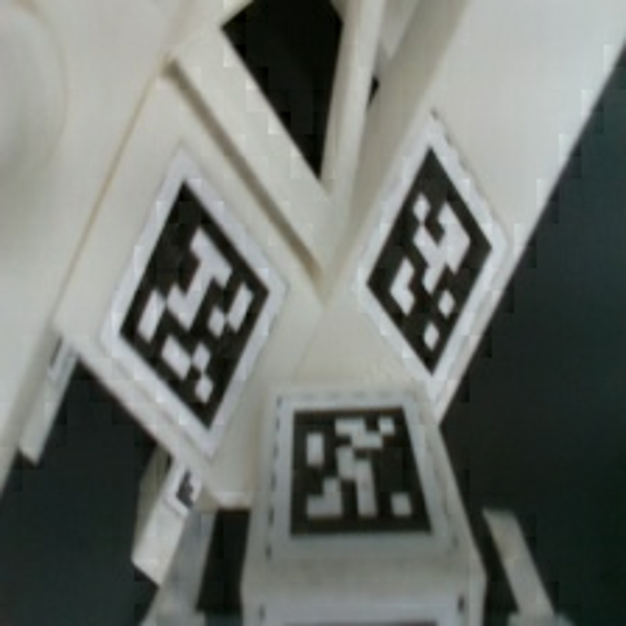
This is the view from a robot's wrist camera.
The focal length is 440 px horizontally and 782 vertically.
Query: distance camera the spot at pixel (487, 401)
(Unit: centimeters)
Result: 21.1 centimeters
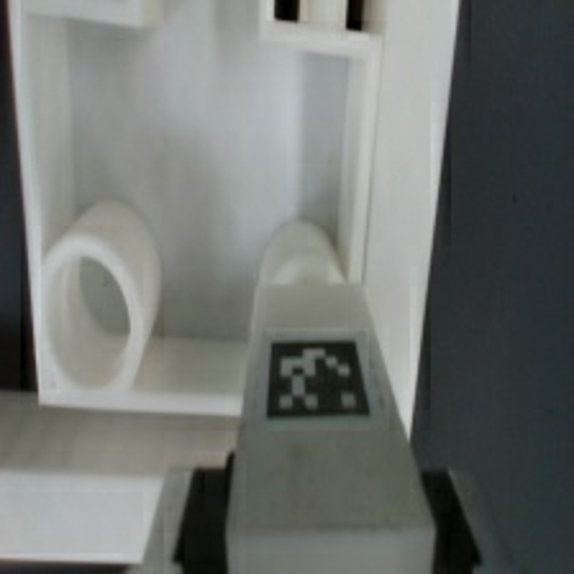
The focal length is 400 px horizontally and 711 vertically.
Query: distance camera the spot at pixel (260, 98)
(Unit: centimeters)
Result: 14.1 centimeters
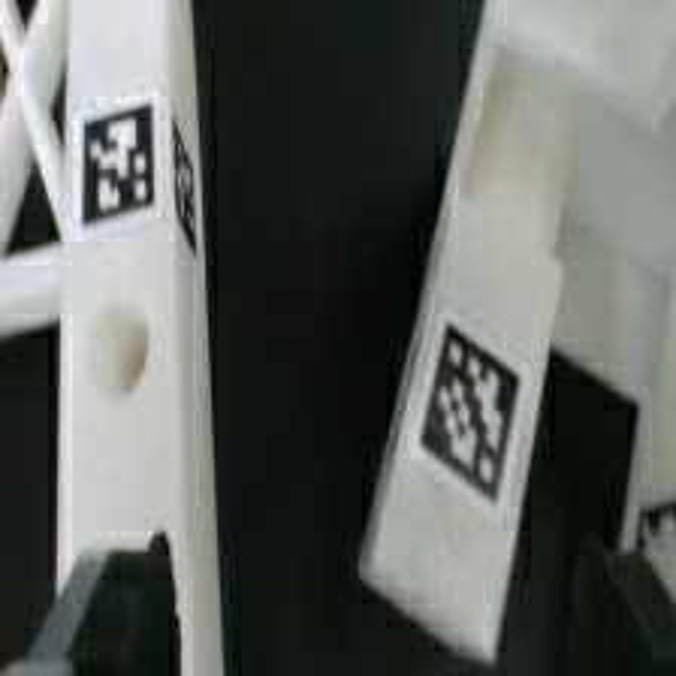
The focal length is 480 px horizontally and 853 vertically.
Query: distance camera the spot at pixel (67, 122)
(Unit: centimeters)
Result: 13.8 centimeters
